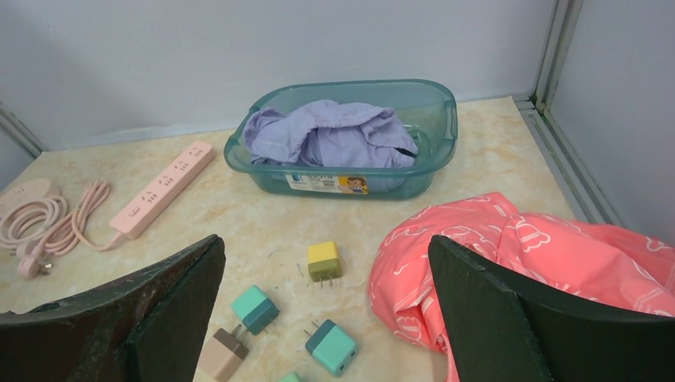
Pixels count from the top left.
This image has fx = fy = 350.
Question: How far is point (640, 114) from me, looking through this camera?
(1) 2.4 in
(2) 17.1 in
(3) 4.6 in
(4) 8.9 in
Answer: 2

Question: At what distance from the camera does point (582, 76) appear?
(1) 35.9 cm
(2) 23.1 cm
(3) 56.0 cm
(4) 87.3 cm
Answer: 3

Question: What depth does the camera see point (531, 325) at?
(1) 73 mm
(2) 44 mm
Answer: 1

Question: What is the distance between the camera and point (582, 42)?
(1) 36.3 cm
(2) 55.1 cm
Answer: 2

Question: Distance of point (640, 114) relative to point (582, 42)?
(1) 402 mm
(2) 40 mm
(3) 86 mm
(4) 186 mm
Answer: 4

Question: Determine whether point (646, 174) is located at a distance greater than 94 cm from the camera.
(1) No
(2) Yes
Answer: 1

